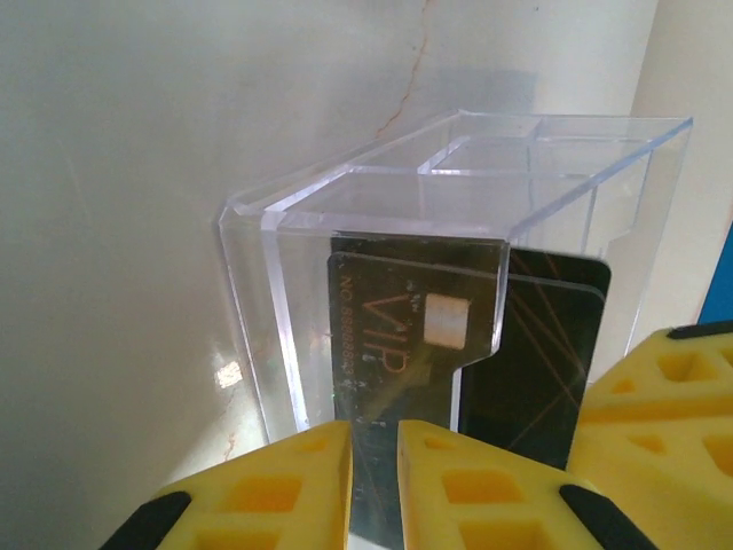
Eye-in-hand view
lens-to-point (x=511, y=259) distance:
8 cm
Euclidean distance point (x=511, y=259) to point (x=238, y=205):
5 cm
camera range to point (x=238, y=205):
8 cm
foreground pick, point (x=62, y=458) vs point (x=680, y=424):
Point (x=62, y=458)
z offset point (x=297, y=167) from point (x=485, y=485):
2 cm
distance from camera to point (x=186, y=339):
8 cm
